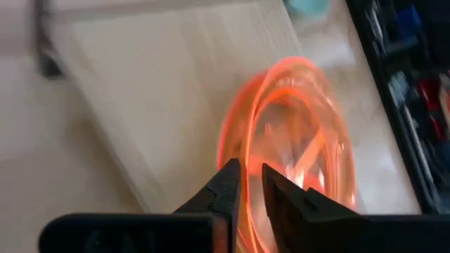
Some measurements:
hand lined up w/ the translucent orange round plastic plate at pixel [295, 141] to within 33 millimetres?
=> No
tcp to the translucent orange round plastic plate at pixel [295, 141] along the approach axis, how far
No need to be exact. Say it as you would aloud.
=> Seventy millimetres
